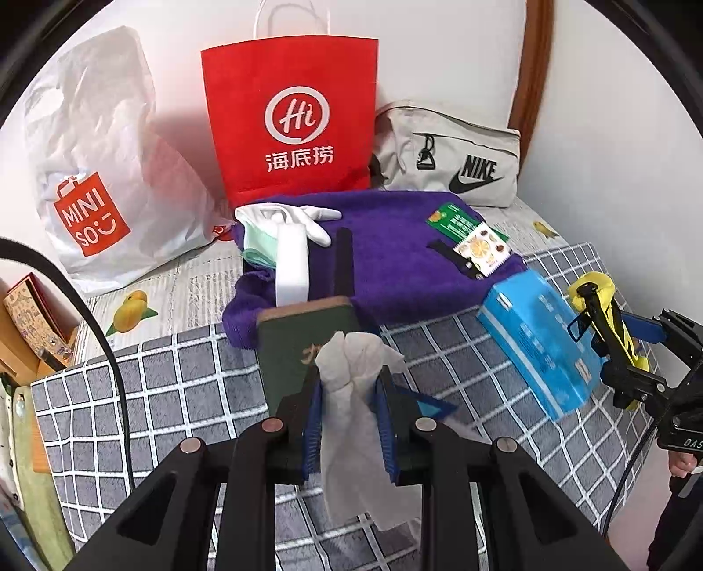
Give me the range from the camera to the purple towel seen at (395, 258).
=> It's 33.5 centimetres away.
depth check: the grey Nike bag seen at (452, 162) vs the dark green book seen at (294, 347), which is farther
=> Farther: the grey Nike bag
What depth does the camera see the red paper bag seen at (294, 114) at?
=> I'd estimate 28.1 centimetres.
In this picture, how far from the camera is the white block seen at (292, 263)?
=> 24.0 centimetres or so.
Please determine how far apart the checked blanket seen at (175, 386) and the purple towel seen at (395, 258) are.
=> The distance is about 28.8 centimetres.
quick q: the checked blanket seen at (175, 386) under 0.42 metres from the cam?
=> yes
